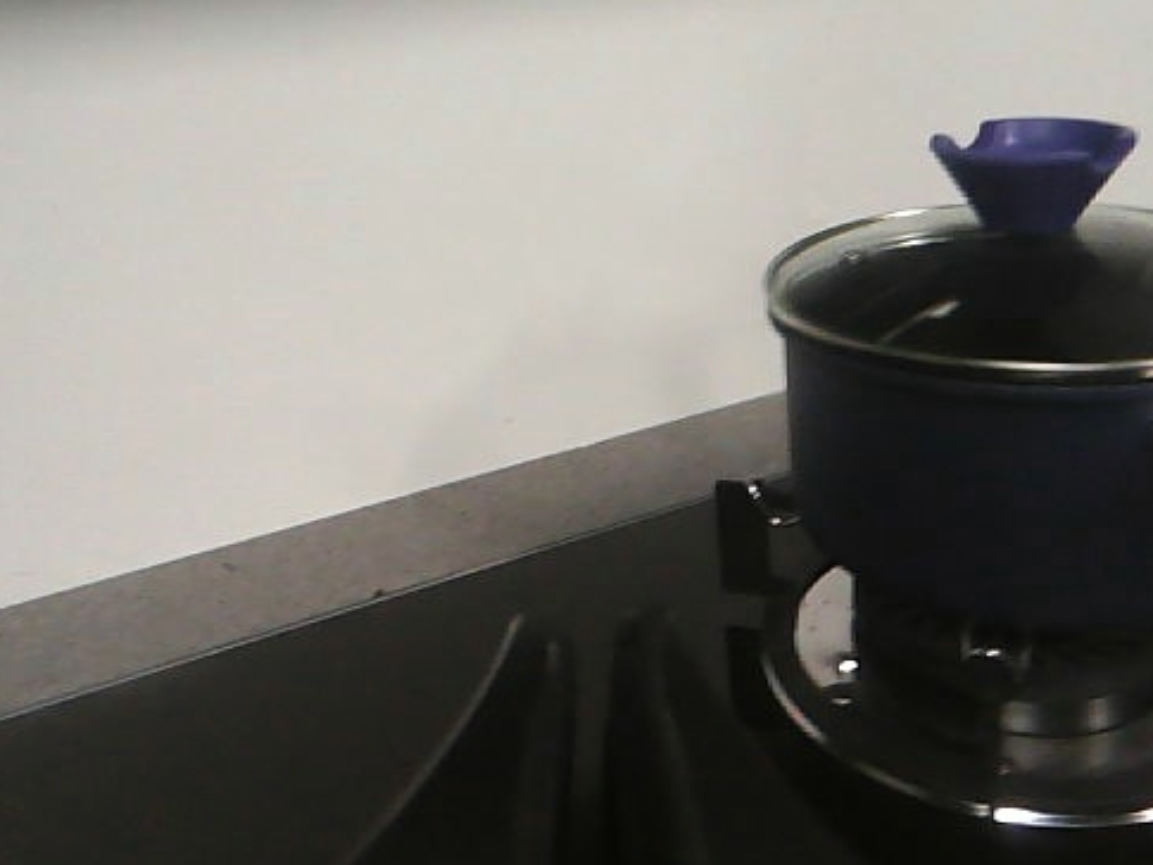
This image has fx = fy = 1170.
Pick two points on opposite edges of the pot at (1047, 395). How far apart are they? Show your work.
Physical size ≈ 16.1 cm
Edge pixels: (1027, 119), (1098, 627)
Apparent size = √((1098 - 1027)² + (627 - 119)²) = 513 px
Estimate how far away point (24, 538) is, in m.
0.519
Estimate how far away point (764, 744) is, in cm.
40.1
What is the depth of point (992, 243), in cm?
37.9
